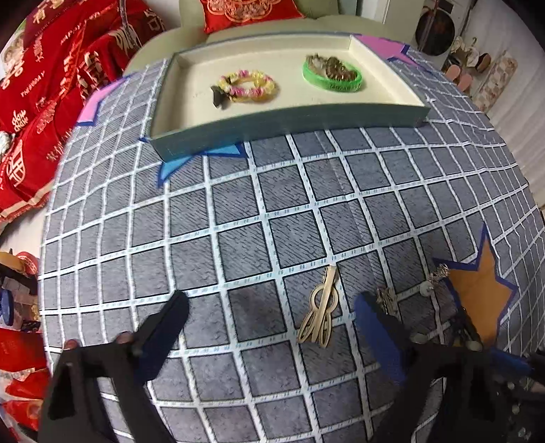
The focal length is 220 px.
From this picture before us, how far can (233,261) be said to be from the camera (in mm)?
150

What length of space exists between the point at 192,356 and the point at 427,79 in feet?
1.705

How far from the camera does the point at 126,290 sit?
0.142m

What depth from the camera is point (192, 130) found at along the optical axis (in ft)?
0.529

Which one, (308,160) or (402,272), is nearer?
(402,272)

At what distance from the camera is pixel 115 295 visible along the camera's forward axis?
140 mm

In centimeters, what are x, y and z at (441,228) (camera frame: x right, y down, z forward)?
(15.3, 0.4, 15.4)

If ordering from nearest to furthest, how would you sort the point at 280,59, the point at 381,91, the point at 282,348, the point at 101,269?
the point at 282,348 < the point at 101,269 < the point at 381,91 < the point at 280,59

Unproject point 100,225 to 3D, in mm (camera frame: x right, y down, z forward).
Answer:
(-169, 2, 165)

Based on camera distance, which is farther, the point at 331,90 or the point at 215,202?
the point at 331,90

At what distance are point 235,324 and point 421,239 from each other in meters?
0.160

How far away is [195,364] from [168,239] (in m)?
0.097

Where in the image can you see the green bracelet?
(332,76)

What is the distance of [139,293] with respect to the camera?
14.1cm

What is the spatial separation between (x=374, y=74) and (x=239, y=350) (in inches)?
14.45

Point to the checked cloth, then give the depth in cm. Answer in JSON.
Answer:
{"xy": [234, 220], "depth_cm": 16.1}

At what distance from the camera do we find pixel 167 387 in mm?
113

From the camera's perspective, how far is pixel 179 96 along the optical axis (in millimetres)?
223

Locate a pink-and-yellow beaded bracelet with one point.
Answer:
(248, 86)

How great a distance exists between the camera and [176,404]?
10.8cm
